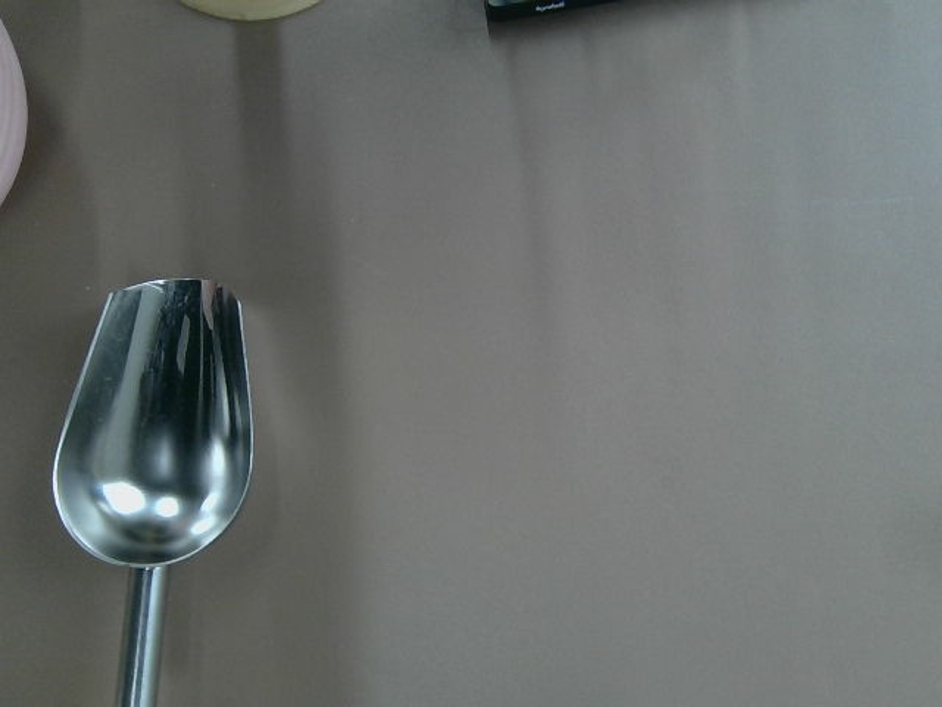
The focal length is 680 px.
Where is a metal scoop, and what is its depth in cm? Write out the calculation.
Position in the image: (152, 472)
Endpoints: (55, 463), (236, 513)
Apparent span = sqrt((236 - 55)**2 + (513 - 463)**2) = 188 px
True span ~ 9.0 cm
Distance from the camera = focal length * true span / apparent span = 680 * 9.0 / 188 = 32.6 cm
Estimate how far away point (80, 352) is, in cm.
37.0
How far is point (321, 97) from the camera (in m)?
0.370
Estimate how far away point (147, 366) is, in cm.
34.5
